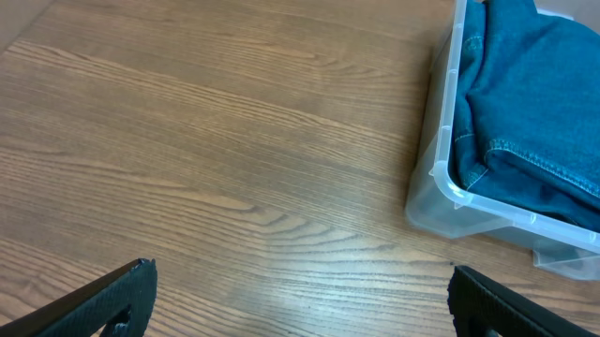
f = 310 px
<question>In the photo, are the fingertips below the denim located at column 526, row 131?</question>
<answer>Yes.</answer>
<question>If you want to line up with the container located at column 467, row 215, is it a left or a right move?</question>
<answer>The container located at column 467, row 215? right.</answer>
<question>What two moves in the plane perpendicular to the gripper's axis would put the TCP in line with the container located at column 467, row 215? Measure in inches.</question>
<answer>The gripper should go 6.5 in to the right and 4.0 in down.</answer>
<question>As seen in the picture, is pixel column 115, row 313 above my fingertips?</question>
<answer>No.</answer>
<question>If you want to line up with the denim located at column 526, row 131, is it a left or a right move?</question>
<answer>The denim located at column 526, row 131? right.</answer>
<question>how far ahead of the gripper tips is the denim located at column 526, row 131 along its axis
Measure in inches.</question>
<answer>The denim located at column 526, row 131: 8.7 in.</answer>
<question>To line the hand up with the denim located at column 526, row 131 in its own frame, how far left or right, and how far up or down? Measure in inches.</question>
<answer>In the end effector's frame, pointing the fingers straight at the denim located at column 526, row 131 calls for a shift of 8.9 in to the right and 1.1 in down.</answer>
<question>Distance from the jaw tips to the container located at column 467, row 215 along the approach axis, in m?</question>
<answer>About 0.180 m, forward only.</answer>
